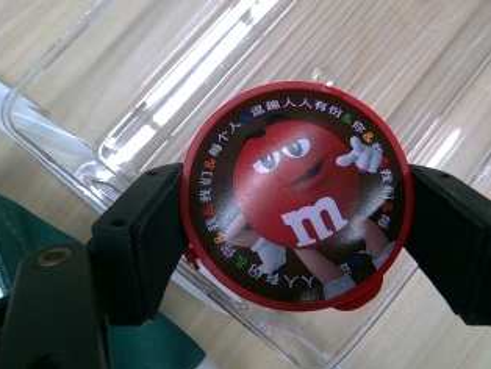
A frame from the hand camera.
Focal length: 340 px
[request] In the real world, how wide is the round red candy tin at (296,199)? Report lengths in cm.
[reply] 6.3 cm
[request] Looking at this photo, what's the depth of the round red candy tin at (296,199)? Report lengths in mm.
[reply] 90 mm
